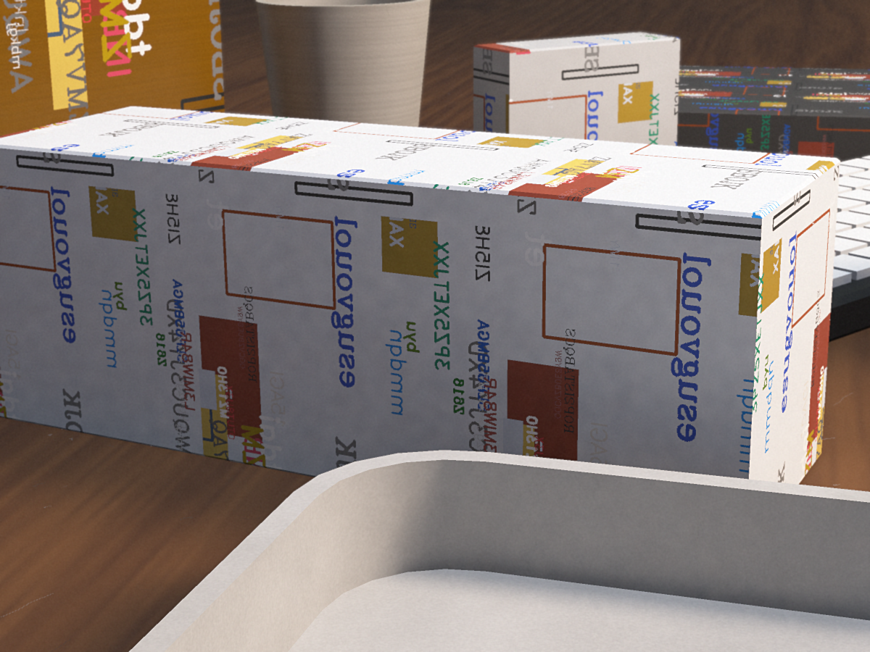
Give the depth of the box at pixel (x=415, y=293) relative to the camera. Measure in cm. Tell me briefly.
Roughly 35.5cm.
depth of pixel (x=683, y=464)
Measure in cm. Tell me briefly.
About 33.5cm from the camera.
Can you tell how far pixel (x=3, y=491) is from the camera, in cm? Answer in a sentence.
It's 37.6cm away.
the depth at pixel (x=565, y=601), in cm? Tell me briefly.
31.1cm or so.
Say how far pixel (x=562, y=369) is from the box at pixel (x=415, y=293). Measure in cm. Answer in a sentence.
That's roughly 3.9cm.
Which of these is closer to the viewer: pixel (x=154, y=119) or pixel (x=562, y=369)? Answer in a sentence.
It looks like pixel (x=562, y=369) is nearer.
Guess how far pixel (x=423, y=334) is from the lens. Measure in cm. Tell me briefly.
35.7cm or so.
Pixel (x=49, y=379) — depth, in cm? Tell me briefly.
41.3cm.
